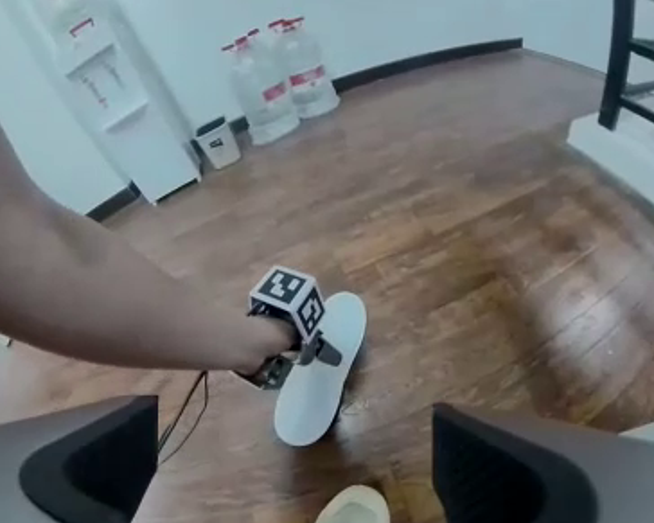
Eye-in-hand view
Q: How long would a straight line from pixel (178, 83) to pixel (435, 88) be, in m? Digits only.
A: 1.310
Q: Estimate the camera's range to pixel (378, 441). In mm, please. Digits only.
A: 365
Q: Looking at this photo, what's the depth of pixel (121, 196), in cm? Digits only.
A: 136.7
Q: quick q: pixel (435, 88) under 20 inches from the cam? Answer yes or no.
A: no
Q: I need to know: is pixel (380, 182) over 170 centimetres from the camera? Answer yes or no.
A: no
